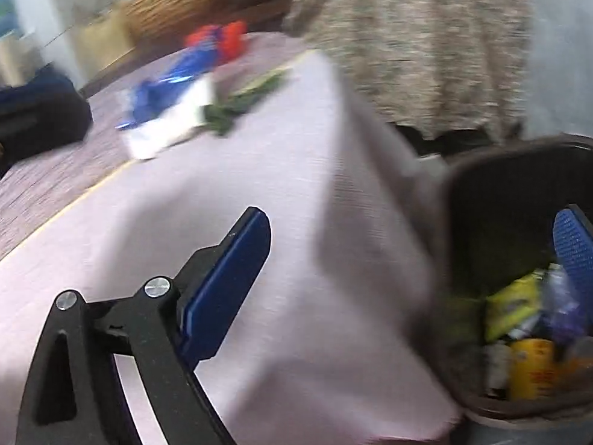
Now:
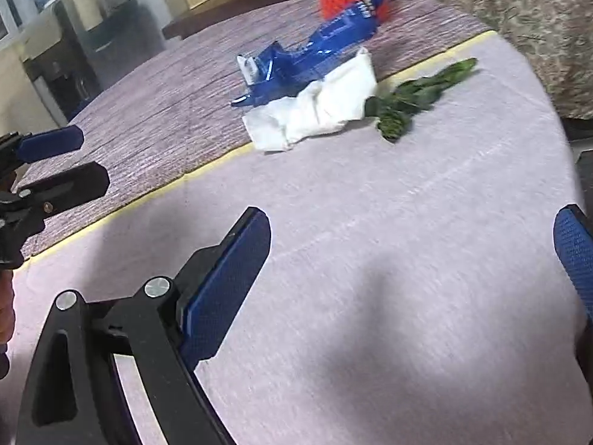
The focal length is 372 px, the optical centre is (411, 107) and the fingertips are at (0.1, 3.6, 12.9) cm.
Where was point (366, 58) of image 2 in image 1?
[209, 78]
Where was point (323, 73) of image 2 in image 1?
[180, 95]
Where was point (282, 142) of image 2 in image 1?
[152, 151]
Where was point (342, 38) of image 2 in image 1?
[195, 67]
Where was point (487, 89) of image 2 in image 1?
[295, 90]
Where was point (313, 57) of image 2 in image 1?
[174, 84]
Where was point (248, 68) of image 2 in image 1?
[129, 98]
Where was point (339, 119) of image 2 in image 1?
[188, 127]
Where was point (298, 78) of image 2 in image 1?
[163, 101]
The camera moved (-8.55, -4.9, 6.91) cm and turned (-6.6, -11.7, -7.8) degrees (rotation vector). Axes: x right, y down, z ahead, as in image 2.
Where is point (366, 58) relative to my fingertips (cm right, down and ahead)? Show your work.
Same point in image 1: (209, 78)
Lens distortion: too large to triangulate
Depth ≈ 27.1 cm
Right of the camera = (x - centre x) · depth / focal length = (366 - 411) · 27.1 / 372 = -3.3 cm
Down from the camera = (y - centre y) · depth / focal length = (58 - 107) · 27.1 / 372 = -3.6 cm
Offset = (right, down, depth) - fingertips = (-3.3, -3.6, 27.1) - (0.1, 3.6, 12.9) = (-3.4, -7.2, 14.2) cm
Would the fingertips close on that exact spot? no
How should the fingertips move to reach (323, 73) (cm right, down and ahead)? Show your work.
Same point in image 1: (180, 95)
Lens distortion: too large to triangulate
Depth ≈ 28.1 cm
Right of the camera ≈ -6.8 cm
Down from the camera ≈ -2.6 cm
Offset = (right, down, depth) - fingertips = (-6.8, -2.6, 28.1) - (0.1, 3.6, 12.9) = (-6.9, -6.2, 15.2) cm
Would the fingertips close on that exact spot? no
